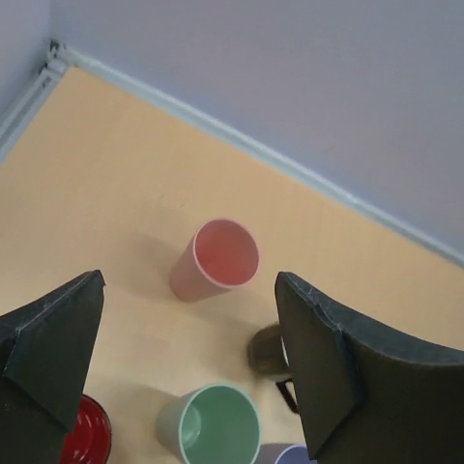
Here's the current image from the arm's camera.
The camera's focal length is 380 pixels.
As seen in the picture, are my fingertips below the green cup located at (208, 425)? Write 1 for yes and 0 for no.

0

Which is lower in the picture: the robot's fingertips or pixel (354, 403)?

pixel (354, 403)

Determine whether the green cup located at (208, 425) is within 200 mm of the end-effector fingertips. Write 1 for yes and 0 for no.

0

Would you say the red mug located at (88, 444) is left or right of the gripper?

left

